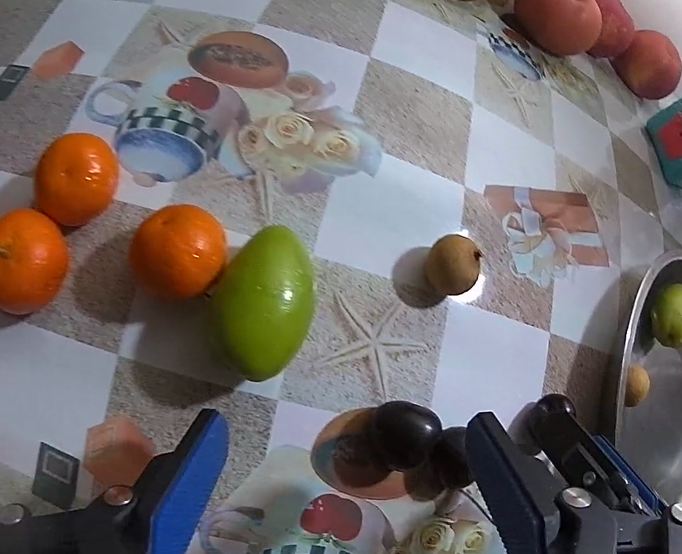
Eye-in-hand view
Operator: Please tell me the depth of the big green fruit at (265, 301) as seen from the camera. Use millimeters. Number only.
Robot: 125
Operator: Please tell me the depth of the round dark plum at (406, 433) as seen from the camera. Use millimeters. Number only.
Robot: 141
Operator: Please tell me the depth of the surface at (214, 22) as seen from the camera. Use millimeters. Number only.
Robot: 182
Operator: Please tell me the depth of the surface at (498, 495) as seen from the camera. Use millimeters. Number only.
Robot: 83
